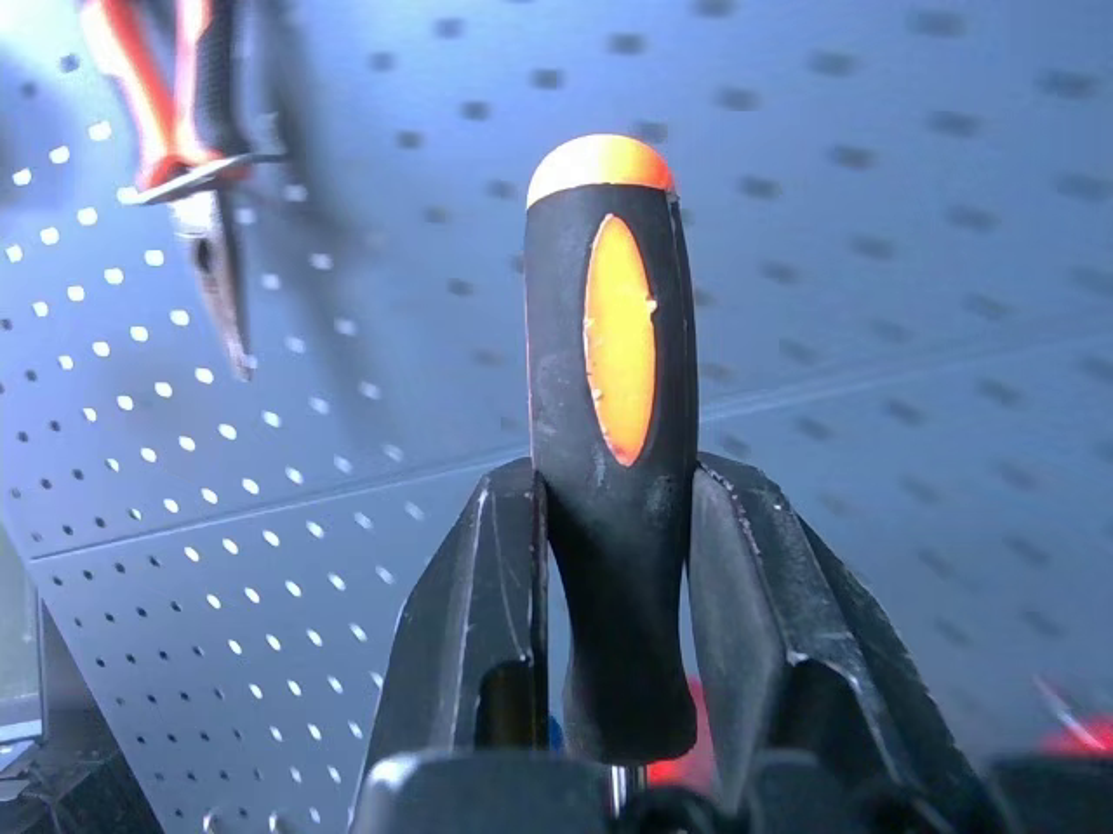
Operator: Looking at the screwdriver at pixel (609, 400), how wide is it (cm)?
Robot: 2.2
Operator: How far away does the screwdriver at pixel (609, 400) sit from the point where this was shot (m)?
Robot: 0.089
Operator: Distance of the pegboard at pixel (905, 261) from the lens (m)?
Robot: 0.195
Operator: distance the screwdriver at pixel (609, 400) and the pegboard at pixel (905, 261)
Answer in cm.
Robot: 14.8
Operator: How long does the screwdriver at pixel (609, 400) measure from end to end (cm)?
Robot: 8.9
